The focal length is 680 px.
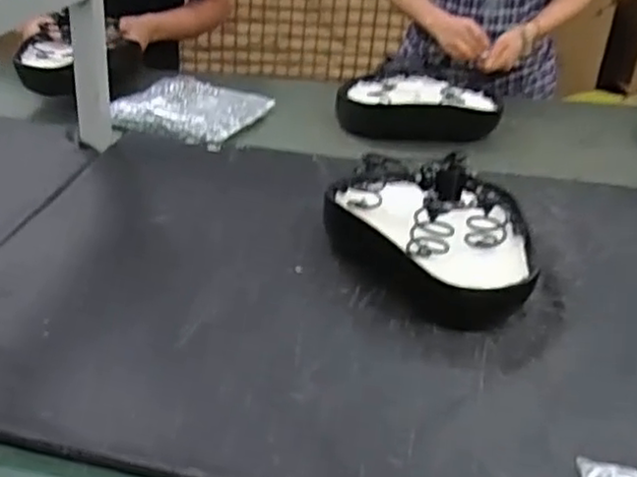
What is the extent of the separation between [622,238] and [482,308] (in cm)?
30.7

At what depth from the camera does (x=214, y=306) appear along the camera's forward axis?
70.8 centimetres

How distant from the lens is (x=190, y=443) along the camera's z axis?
55.9 centimetres

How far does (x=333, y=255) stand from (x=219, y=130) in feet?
1.351

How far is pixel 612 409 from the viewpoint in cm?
65.4

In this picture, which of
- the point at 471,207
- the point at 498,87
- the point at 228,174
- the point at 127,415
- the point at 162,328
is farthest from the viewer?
the point at 498,87

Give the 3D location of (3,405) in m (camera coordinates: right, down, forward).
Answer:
(-0.276, 0.147, 0.560)

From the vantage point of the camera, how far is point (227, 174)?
3.309ft

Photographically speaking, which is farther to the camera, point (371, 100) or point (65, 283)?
point (371, 100)

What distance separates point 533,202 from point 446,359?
38.1 centimetres

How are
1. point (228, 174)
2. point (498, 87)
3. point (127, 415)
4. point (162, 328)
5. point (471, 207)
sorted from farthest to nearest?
point (498, 87) > point (228, 174) > point (471, 207) > point (162, 328) > point (127, 415)

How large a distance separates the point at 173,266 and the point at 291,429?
0.273m

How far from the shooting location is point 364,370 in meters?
0.648

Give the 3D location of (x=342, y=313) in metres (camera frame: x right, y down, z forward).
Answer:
(0.023, 0.080, 0.738)

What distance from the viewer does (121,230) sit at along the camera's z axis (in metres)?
0.827

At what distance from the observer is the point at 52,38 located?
125.3 centimetres

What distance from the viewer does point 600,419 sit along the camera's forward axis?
25.29 inches

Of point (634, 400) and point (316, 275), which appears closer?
point (634, 400)

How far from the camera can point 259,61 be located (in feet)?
7.604

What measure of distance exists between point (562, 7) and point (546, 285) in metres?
0.788

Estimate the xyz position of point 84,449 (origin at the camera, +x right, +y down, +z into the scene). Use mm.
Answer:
(-196, 178, 545)

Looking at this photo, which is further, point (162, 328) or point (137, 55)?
point (137, 55)

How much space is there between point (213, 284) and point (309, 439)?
0.785 ft
